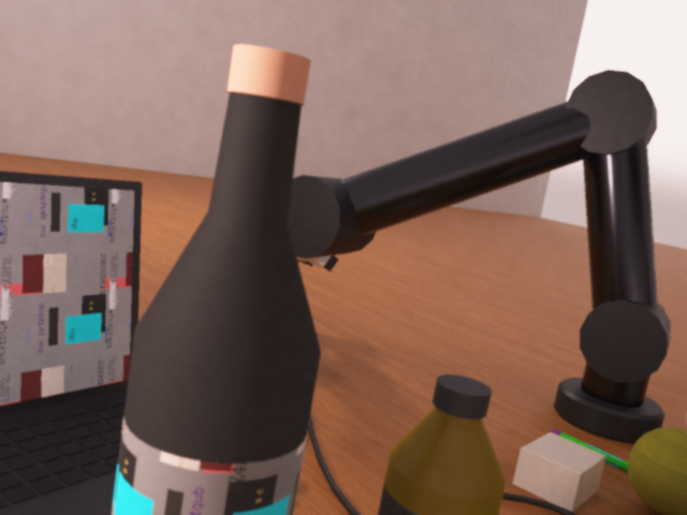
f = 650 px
In the real scene, the bottle at [229, 327] and the box at [559, 471] are separated by 43.2 centimeters, point to point.
Going straight from the spot at [173, 469] to the spot at [231, 403] covers 3.4 centimeters.
The spot at [231, 403] has a depth from the camera of 23.7 centimeters.
In the real scene, the spot at [174, 229] and the spot at [41, 400] are separated by 115.4 centimeters, point to point.
The actual distance between the spot at [249, 325] and the spot at [220, 263] is close to 2.6 centimeters.
